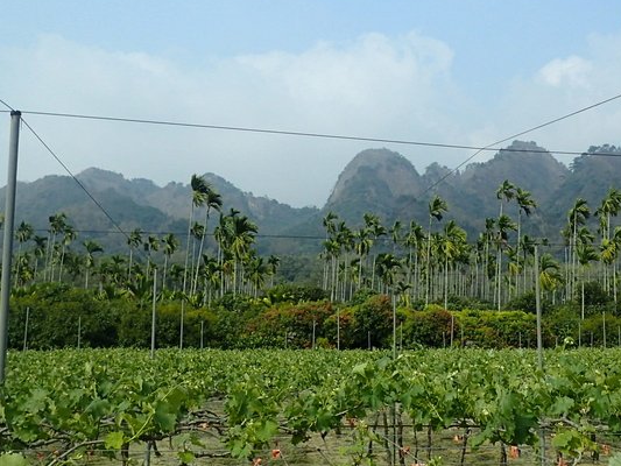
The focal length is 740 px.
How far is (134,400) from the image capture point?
7477 mm

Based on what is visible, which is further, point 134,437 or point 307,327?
point 307,327

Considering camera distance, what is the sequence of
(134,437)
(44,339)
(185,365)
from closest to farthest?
(134,437), (185,365), (44,339)

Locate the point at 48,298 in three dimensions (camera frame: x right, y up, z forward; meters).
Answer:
(-15.87, -3.98, 48.34)

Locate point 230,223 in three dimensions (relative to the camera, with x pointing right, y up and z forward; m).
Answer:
(-6.88, 0.91, 66.81)

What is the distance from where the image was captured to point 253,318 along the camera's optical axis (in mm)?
45568

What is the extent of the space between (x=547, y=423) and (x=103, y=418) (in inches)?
187

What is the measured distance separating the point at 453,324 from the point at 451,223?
110 ft

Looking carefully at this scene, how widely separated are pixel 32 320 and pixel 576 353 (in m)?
29.5

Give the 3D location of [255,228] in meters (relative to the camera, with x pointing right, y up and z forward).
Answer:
(-4.47, 0.37, 64.21)

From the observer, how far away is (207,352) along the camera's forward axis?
2878 cm

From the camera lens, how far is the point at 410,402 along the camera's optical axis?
8.15m

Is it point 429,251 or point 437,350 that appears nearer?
point 437,350

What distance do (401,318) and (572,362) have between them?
109 ft

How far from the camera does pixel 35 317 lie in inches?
1677

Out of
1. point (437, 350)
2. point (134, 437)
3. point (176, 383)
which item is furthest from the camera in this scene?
point (437, 350)

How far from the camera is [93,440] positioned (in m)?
6.58

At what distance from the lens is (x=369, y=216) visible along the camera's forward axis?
7789 cm

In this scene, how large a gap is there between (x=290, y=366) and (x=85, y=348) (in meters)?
22.6

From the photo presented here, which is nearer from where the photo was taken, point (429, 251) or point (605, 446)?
point (605, 446)

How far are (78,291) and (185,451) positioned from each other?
2115 inches

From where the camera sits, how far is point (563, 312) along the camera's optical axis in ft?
159

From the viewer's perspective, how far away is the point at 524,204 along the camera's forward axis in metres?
69.9
